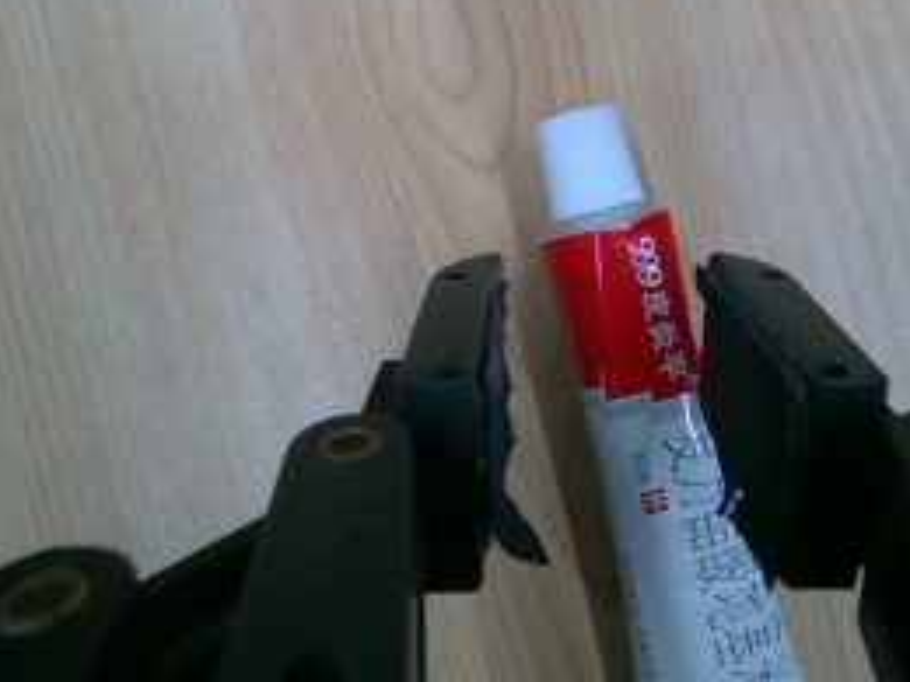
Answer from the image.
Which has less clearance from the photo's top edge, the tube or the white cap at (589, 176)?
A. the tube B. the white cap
B.
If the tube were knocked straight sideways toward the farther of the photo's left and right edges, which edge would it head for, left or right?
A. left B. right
A.
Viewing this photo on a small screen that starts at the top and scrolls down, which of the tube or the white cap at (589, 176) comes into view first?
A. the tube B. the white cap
B.
